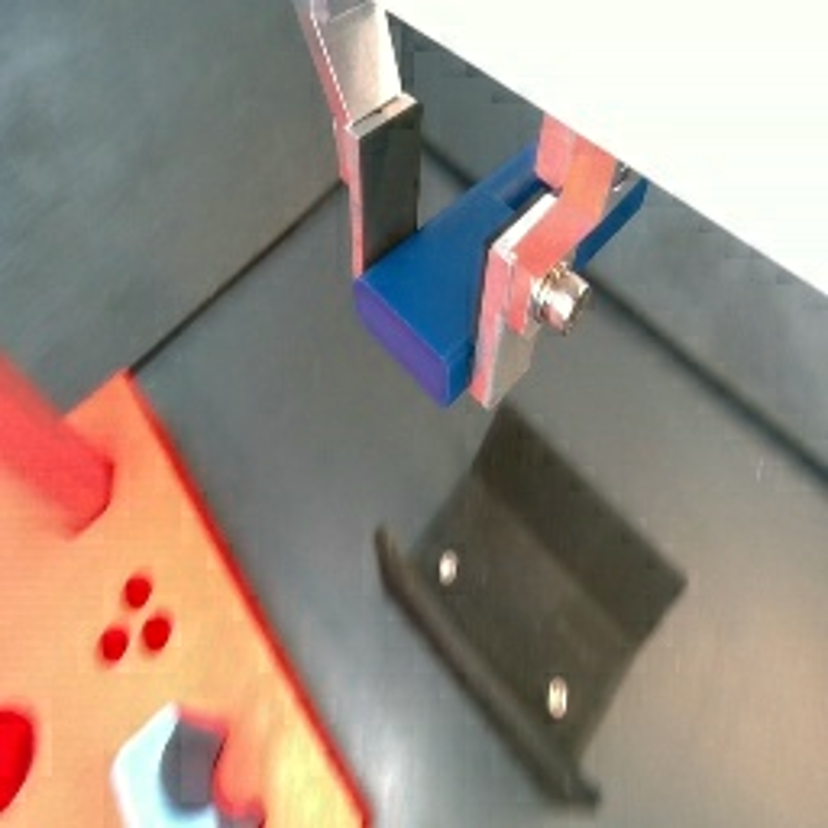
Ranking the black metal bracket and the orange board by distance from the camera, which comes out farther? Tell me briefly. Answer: The black metal bracket, it's more distant.
